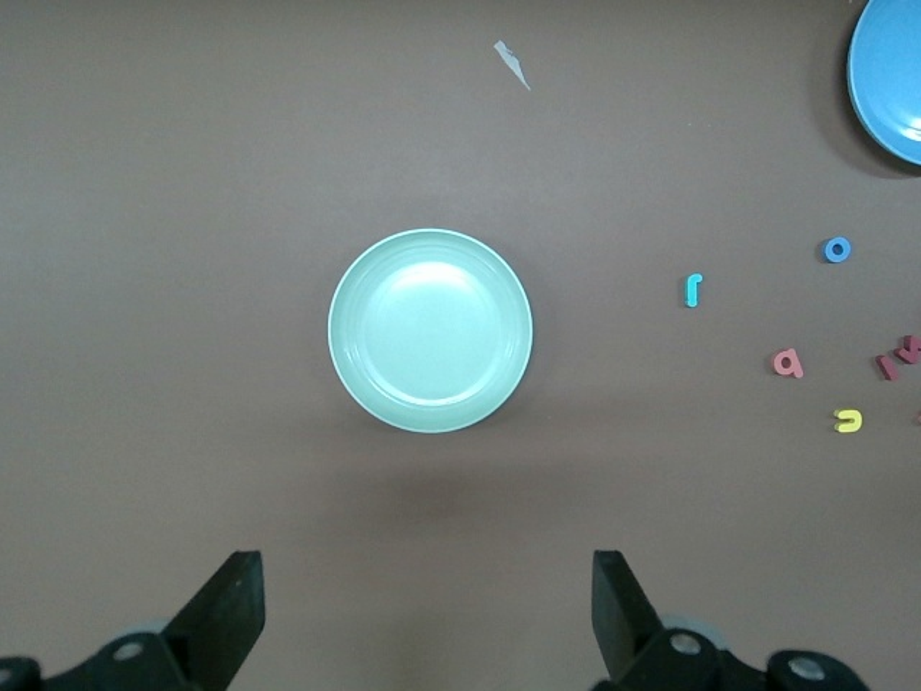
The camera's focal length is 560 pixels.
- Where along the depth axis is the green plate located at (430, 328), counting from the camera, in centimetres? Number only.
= 55.6
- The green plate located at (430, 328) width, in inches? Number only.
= 7.8
